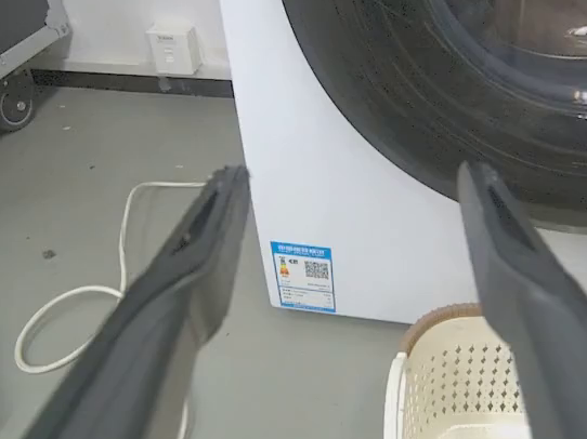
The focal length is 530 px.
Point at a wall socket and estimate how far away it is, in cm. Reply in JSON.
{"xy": [170, 48], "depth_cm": 109.8}
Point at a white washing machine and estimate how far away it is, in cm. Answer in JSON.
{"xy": [365, 278], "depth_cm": 58.6}
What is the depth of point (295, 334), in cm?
64.7
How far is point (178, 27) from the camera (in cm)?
108.0
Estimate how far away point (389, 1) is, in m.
0.391
